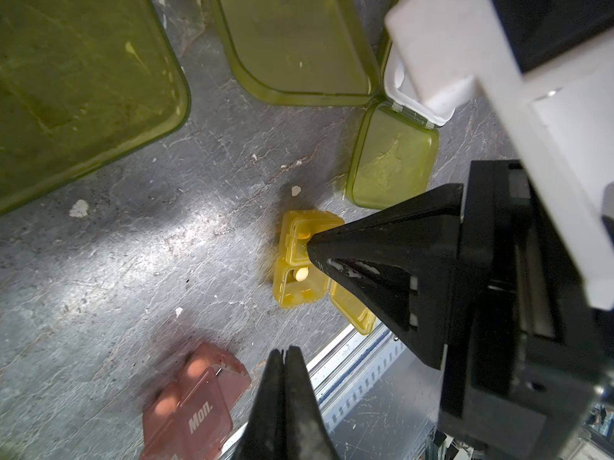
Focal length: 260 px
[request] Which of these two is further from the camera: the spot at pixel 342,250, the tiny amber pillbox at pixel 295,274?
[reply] The tiny amber pillbox at pixel 295,274.
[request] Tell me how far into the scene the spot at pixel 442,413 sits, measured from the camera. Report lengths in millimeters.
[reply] I'd estimate 93 millimeters.
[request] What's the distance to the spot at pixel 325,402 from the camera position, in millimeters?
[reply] I'd estimate 279 millimeters.
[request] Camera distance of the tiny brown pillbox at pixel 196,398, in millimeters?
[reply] Maybe 133 millimeters.
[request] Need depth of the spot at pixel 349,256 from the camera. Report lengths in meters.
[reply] About 0.128 meters from the camera.
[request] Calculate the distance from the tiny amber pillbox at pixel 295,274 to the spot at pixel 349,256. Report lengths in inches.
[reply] Around 1.9 inches, point to point.
